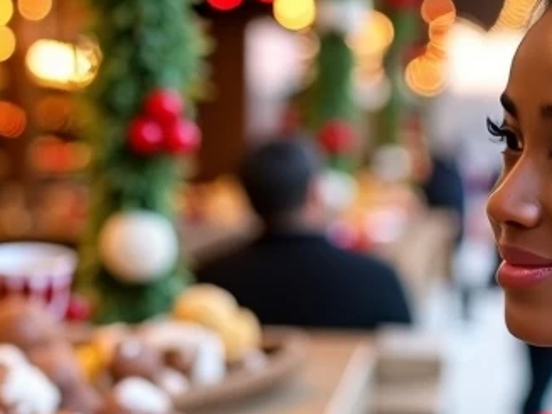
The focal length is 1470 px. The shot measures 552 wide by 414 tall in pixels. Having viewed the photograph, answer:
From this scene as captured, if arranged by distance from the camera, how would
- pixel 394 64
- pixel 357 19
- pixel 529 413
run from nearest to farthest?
1. pixel 529 413
2. pixel 357 19
3. pixel 394 64

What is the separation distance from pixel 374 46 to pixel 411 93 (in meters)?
6.40

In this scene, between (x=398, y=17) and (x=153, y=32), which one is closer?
(x=153, y=32)

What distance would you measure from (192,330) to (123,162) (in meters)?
0.86

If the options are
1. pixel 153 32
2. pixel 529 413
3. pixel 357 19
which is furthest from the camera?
pixel 357 19

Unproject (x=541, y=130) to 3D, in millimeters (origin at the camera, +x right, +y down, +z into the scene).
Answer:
(210, -61, 1156)

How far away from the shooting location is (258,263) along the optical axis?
452 centimetres

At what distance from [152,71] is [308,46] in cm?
522

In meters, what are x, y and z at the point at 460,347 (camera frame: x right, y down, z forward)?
(1.36, 1.03, 10.72)

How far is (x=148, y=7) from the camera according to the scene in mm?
3368

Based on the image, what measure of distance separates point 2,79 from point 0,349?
10917mm

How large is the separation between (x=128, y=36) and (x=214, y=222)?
595 centimetres

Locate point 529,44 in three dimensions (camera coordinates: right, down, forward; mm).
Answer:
(208, -133, 1201)

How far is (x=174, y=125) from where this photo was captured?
11.2 feet

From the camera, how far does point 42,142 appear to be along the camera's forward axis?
1427 centimetres

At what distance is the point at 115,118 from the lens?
347cm

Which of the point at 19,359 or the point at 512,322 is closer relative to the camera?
the point at 512,322

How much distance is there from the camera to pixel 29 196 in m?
12.3

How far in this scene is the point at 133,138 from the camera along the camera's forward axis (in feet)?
11.2

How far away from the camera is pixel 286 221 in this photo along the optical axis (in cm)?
455

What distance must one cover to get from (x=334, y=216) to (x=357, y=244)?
50cm

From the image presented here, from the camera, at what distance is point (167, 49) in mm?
3422

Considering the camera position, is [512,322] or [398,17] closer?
[512,322]
